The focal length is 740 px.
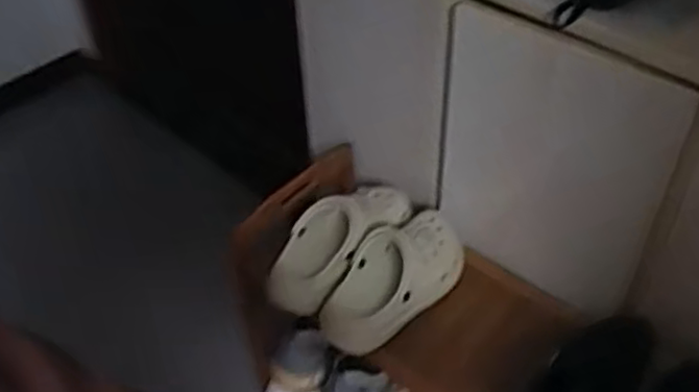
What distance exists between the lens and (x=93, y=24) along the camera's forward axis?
183.6 centimetres

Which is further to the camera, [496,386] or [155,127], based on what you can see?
[155,127]

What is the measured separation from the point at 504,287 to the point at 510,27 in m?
0.384

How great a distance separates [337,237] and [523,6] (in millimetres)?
361

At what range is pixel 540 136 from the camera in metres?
0.920

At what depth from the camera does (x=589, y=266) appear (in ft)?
3.492

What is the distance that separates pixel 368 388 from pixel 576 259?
0.353 meters

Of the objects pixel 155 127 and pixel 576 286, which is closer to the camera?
pixel 576 286

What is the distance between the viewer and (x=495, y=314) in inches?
38.89

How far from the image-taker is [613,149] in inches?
36.08

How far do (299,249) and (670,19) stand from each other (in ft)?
1.665

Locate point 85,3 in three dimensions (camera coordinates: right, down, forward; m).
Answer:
(-0.640, -0.466, 1.794)

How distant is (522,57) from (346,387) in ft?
1.575

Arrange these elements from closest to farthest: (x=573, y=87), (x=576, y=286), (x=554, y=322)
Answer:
(x=573, y=87), (x=554, y=322), (x=576, y=286)

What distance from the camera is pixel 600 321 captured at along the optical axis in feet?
3.020

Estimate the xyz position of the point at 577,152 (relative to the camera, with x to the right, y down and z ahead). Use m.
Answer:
(0.287, -0.055, 0.934)

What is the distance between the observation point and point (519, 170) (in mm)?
974

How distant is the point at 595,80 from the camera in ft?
2.677

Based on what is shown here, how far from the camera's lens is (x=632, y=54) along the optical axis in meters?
0.753

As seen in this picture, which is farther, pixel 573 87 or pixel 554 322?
pixel 554 322

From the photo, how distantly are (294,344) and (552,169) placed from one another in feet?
1.356

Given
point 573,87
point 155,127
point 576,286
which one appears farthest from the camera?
point 155,127

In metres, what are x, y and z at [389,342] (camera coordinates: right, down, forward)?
(0.051, 0.185, 0.933)
